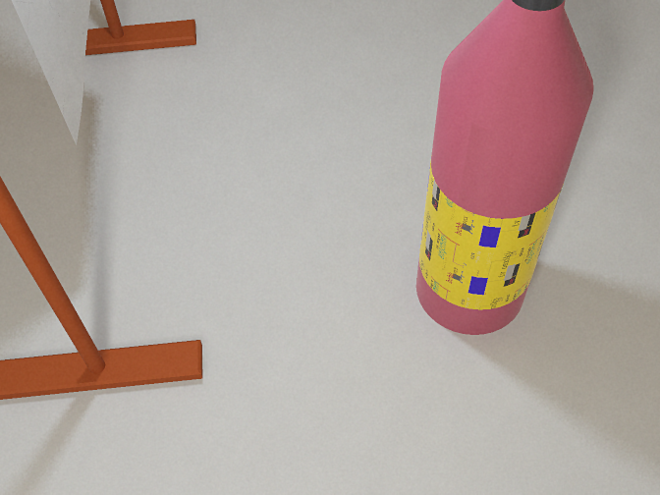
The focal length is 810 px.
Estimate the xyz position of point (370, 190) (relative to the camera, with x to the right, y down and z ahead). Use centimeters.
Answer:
(3.7, -5.2, 73.2)

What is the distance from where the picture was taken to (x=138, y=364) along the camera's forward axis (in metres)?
0.625

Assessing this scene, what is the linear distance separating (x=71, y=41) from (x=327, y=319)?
28.8 cm

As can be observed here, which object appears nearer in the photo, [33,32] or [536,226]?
[33,32]

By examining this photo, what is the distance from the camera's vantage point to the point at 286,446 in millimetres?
599

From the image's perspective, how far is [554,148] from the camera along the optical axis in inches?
18.53

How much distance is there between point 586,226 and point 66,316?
1.421 ft

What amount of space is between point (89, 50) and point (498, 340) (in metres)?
0.506

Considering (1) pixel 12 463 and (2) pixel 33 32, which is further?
(1) pixel 12 463

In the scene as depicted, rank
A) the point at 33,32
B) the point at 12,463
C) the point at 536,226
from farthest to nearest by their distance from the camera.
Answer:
the point at 12,463, the point at 536,226, the point at 33,32

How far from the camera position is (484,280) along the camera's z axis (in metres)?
0.580

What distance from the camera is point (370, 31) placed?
850 mm

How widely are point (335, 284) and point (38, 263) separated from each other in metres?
0.257

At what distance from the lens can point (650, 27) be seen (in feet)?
2.764

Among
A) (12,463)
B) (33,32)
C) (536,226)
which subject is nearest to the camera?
(33,32)

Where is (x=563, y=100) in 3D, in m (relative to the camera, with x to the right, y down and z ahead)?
(0.128, -0.081, 0.451)

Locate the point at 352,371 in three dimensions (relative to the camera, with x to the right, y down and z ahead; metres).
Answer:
(0.017, 0.096, 0.631)

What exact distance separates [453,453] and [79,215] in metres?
0.383

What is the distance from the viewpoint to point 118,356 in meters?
0.630

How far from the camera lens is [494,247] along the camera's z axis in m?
0.545

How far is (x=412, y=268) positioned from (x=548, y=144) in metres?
0.238

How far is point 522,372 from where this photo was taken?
0.628m
